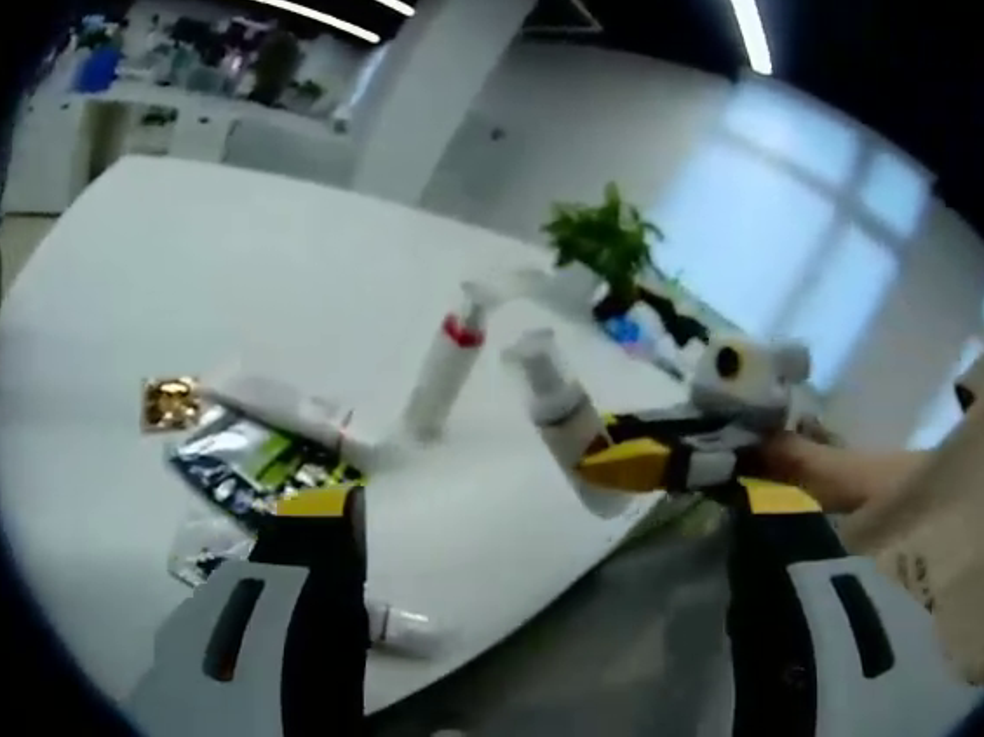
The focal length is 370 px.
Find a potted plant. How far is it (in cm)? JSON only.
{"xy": [606, 236], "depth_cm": 106.7}
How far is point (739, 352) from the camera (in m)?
0.237
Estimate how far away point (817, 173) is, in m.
1.678
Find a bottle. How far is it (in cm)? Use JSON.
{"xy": [563, 413], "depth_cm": 18.4}
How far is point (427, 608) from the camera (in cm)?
20.9
